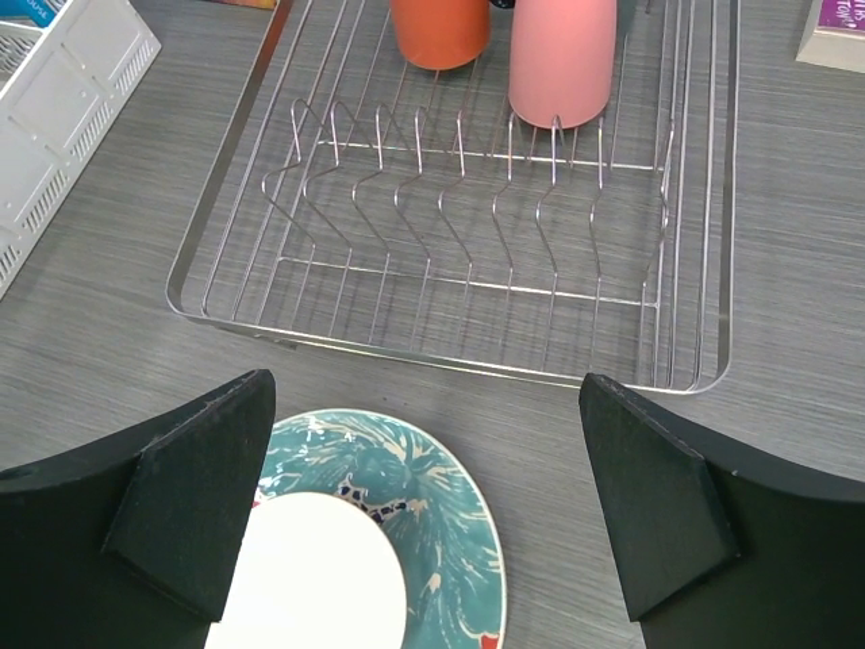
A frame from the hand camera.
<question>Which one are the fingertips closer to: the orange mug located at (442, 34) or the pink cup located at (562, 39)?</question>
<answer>The pink cup.</answer>
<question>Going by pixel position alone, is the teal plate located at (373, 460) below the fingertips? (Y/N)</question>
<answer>Y.</answer>
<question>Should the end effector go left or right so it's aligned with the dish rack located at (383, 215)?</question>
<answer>Left.</answer>
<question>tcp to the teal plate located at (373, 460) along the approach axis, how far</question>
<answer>2.9 inches.</answer>
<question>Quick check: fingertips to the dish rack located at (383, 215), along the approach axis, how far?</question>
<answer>10.4 inches.</answer>
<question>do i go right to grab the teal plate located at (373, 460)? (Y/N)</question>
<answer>N.</answer>
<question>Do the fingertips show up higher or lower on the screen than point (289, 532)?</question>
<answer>Higher.</answer>
